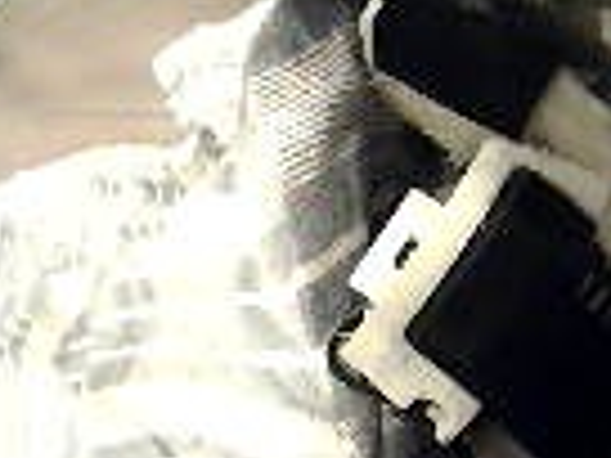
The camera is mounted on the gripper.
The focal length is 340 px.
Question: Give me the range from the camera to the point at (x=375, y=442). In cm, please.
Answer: 10.6 cm.

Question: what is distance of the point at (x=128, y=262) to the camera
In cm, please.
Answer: 17.3 cm.

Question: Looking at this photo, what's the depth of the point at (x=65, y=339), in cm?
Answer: 17.0 cm.

